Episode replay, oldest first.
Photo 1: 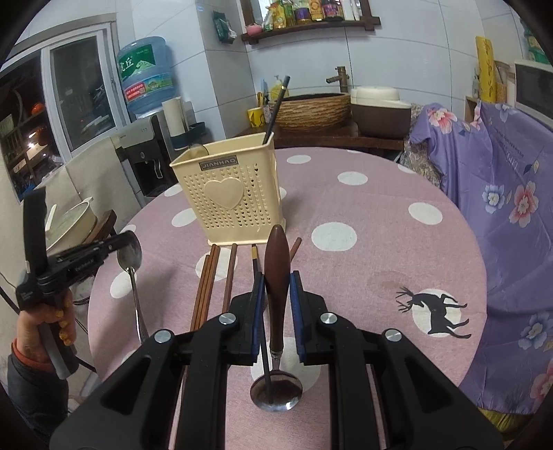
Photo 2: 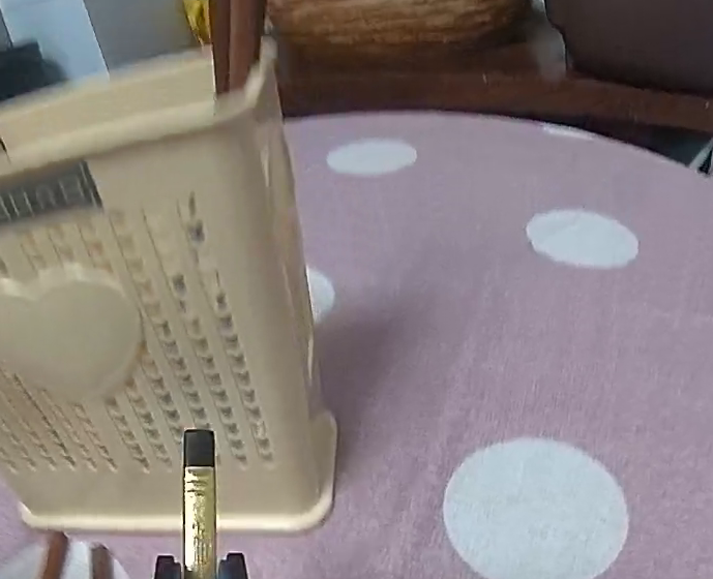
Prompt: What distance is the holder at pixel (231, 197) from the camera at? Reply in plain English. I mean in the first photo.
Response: Measured from the camera, the holder at pixel (231, 197) is 28.5cm away.

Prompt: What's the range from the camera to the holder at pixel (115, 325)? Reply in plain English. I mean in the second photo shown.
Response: The camera depth at the holder at pixel (115, 325) is 16.5cm.

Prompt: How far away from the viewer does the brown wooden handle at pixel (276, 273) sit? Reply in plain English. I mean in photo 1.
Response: In camera coordinates, the brown wooden handle at pixel (276, 273) has a depth of 12.0cm.

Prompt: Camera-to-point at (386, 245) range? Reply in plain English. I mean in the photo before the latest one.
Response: The camera sees the point at (386, 245) at a depth of 28.4cm.

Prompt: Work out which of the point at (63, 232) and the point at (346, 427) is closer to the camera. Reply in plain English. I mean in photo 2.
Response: Comparing the point at (63, 232) with the point at (346, 427), the nearer to the camera is the point at (63, 232).

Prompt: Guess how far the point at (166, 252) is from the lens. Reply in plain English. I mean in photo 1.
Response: The camera sees the point at (166, 252) at a depth of 35.8cm.

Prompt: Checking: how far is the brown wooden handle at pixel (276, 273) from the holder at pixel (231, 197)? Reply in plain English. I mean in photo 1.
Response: Measured point to point, the brown wooden handle at pixel (276, 273) and the holder at pixel (231, 197) are 18.8cm apart.

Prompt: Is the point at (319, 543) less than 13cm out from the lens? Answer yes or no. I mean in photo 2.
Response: No.

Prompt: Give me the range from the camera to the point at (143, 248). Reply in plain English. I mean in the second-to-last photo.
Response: The point at (143, 248) appears at a camera distance of 38.0cm.

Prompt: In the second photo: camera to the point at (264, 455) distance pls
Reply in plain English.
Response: The picture puts the point at (264, 455) at a depth of 20.0cm.

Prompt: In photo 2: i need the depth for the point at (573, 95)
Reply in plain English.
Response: The camera is separated from the point at (573, 95) by 64.0cm.

